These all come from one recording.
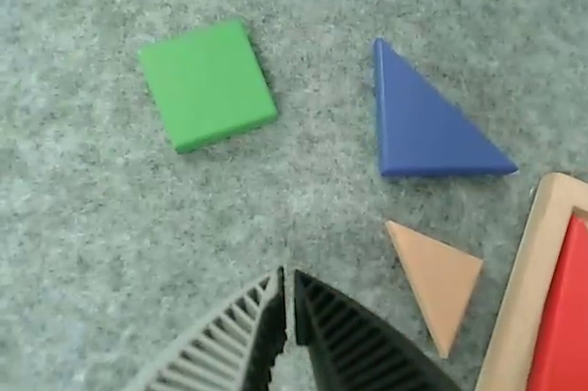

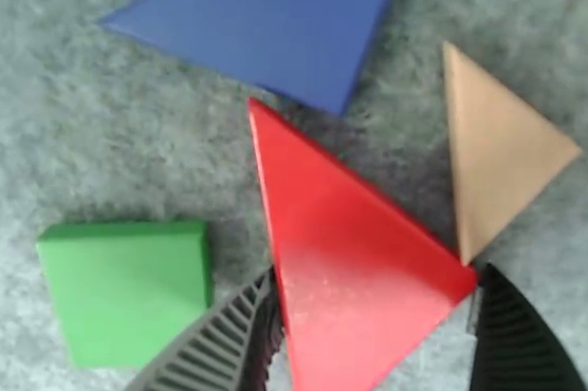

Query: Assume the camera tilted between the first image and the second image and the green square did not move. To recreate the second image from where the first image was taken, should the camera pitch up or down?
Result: up
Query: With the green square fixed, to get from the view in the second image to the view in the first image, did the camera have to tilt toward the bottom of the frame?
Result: yes
